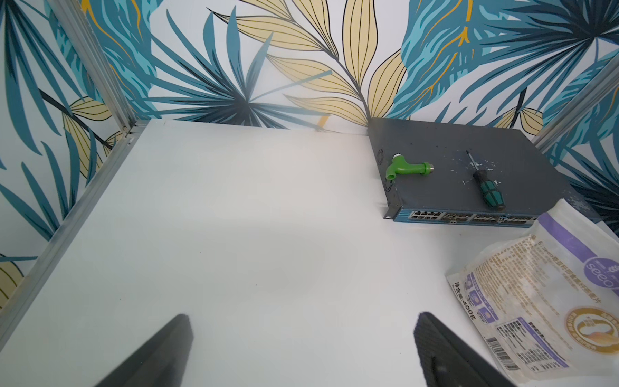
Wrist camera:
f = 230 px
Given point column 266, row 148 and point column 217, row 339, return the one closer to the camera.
I'd say point column 217, row 339.
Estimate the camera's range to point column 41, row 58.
About 15.4 inches from the camera.
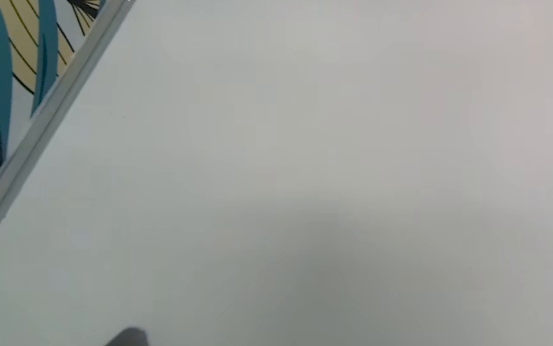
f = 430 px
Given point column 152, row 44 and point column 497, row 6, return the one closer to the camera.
I'd say point column 497, row 6.
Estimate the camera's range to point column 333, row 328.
About 8.0 inches from the camera.
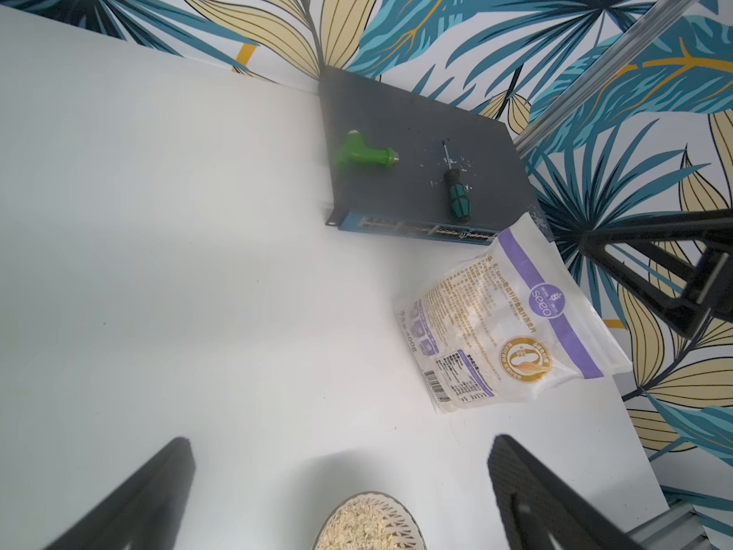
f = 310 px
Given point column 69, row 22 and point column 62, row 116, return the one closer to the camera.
I'd say point column 62, row 116.
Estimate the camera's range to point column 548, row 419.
About 19.7 inches from the camera.
